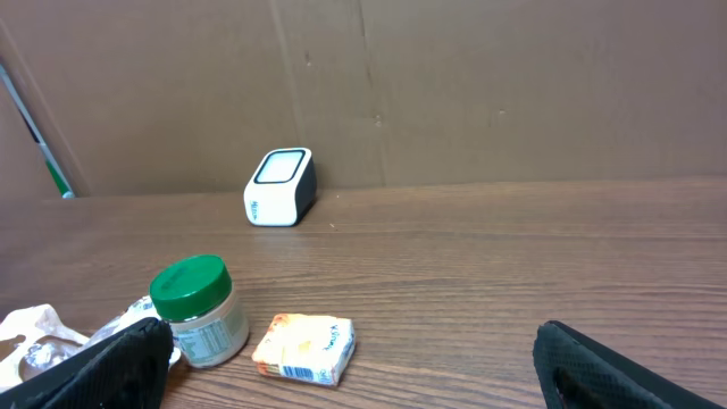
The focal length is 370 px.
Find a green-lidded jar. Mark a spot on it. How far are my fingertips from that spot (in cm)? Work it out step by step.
Where the fingertips would meet: at (359, 338), depth ≈ 9.5 cm
Green-lidded jar: at (193, 293), depth ≈ 30.4 cm
Forward = object depth − fingertip depth = 30.4 − 9.5 = 20.9 cm
Right of the fingertips ≈ -13.8 cm
Down from the fingertips ≈ 4.0 cm
Straight-line distance = √(forward² + right² + down²) = √(20.9² + (-13.8)² + 4.0²) = 25.4 cm
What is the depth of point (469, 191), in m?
0.588
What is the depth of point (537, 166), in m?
0.574
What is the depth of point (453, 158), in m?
0.607
